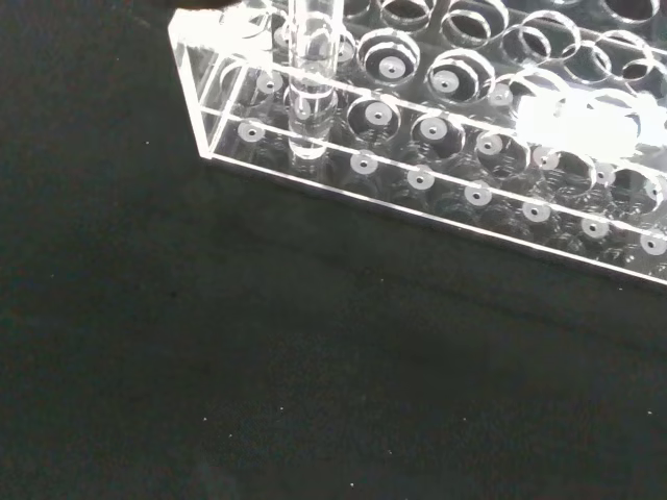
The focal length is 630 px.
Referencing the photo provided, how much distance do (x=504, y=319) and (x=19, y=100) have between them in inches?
8.43

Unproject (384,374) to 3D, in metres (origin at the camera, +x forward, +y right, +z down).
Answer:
(0.233, 0.017, 0.045)

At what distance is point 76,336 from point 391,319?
0.375 feet

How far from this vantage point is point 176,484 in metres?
0.21

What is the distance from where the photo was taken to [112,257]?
9.50 inches

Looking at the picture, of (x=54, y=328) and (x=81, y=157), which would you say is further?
(x=81, y=157)

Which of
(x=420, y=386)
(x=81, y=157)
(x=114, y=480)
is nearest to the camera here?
(x=114, y=480)

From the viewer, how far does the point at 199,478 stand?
0.21 metres

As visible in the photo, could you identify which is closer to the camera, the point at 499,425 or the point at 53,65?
the point at 499,425

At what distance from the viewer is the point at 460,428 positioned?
22.8 cm

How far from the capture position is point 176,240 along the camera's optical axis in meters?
0.25

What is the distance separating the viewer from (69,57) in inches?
10.74

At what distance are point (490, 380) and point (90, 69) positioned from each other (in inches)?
8.14

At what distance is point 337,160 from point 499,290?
83mm

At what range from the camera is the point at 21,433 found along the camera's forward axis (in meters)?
0.22

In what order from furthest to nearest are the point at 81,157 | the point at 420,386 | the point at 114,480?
the point at 81,157 > the point at 420,386 > the point at 114,480

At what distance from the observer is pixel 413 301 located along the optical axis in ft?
0.80

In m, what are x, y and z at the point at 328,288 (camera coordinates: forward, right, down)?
(0.243, -0.003, 0.014)

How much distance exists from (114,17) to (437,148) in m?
0.16

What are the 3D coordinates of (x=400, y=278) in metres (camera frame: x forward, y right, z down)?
(0.247, 0.025, 0.011)

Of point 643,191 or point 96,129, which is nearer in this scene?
point 643,191

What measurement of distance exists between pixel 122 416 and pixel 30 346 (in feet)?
0.14

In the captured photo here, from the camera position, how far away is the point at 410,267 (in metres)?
0.25
